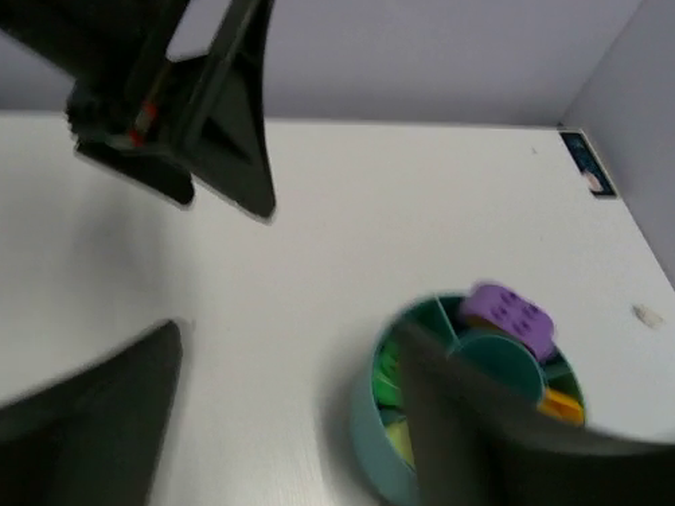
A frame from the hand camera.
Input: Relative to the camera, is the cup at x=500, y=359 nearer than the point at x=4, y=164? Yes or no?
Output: Yes
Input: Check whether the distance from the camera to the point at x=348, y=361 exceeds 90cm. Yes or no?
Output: No
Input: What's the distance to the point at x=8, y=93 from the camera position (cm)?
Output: I'd say 55.9cm.
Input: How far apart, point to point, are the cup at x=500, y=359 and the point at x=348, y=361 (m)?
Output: That's roughly 0.128m.
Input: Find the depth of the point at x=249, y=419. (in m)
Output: I'd say 0.394m.
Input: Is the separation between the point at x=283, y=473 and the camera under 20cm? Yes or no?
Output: No
